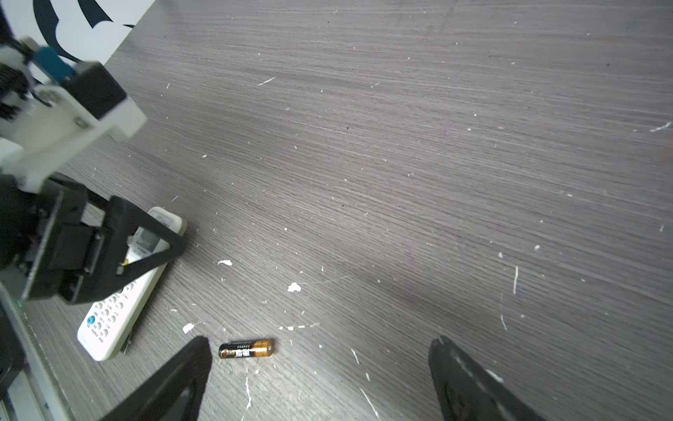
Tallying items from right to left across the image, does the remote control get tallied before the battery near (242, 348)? no
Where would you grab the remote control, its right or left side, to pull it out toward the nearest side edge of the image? left
